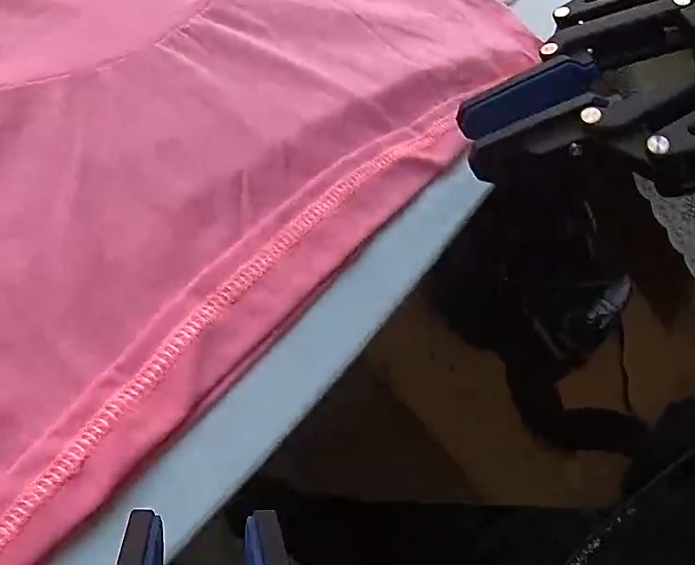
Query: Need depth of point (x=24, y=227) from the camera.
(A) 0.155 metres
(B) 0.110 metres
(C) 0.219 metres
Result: (A)
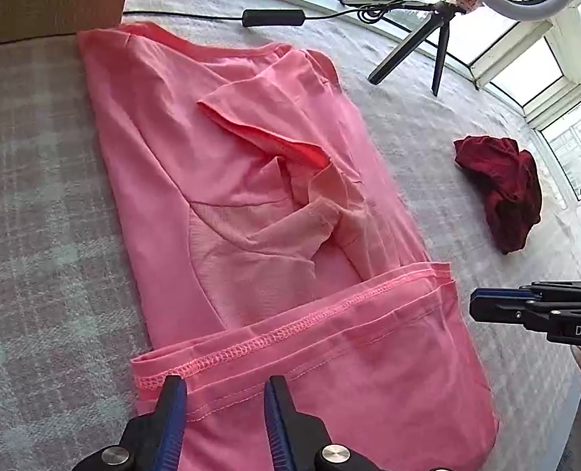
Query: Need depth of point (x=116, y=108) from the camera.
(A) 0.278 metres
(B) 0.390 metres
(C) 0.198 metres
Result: (C)
